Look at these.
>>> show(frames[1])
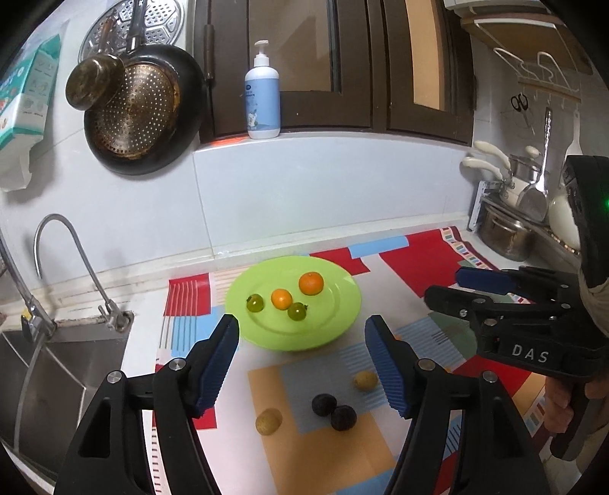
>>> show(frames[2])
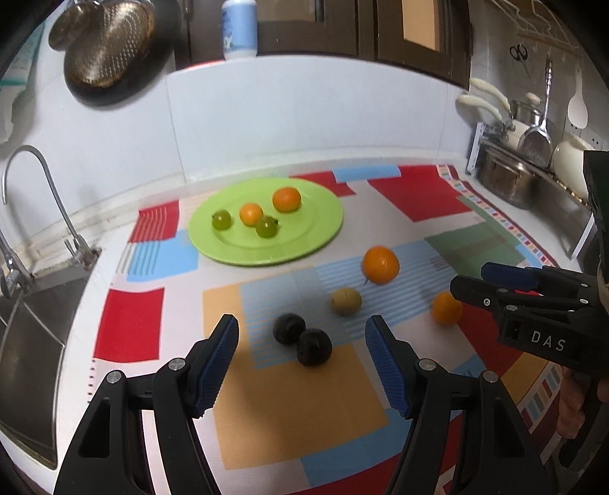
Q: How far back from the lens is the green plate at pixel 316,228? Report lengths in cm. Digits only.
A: 30.3
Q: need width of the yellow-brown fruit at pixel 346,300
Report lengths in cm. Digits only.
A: 3.0
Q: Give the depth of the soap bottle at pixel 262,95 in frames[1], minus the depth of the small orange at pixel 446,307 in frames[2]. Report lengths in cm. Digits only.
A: 12.7
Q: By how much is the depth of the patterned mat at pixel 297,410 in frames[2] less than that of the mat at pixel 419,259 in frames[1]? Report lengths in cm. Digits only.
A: 32.6
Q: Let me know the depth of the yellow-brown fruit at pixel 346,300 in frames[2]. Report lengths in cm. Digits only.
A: 20.4
